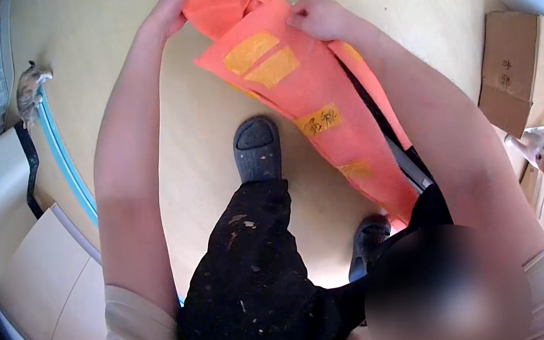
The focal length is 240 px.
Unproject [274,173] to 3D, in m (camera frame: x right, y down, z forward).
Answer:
(0.006, 0.007, 0.541)

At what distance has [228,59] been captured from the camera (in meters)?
0.34

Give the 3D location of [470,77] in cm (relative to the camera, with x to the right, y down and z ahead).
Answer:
(49.6, -23.0, 41.6)

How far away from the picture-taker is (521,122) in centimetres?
30.1

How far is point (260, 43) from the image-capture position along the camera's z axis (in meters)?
0.34

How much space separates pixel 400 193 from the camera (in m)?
0.45

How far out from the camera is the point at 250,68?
0.36 metres

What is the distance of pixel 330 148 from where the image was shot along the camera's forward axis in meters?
0.44

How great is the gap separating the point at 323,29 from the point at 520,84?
465 mm

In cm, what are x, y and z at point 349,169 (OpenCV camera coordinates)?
(15.4, 0.1, 46.2)

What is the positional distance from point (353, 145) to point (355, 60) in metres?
0.16

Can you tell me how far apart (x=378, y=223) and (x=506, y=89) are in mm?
518

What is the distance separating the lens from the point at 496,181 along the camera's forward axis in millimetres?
142

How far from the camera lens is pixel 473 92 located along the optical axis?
43.2 centimetres

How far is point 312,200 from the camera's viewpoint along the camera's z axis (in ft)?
2.07
